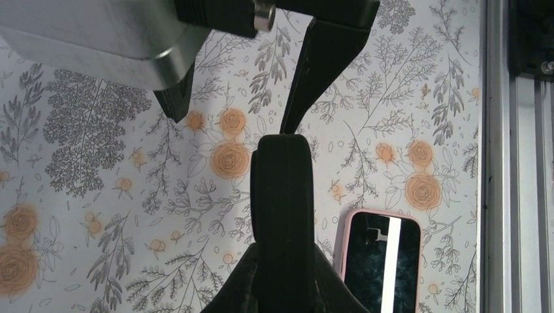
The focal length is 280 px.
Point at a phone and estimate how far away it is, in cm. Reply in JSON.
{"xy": [381, 242], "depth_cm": 27.0}
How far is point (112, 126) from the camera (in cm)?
28.7
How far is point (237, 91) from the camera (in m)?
0.303
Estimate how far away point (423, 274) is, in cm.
27.9
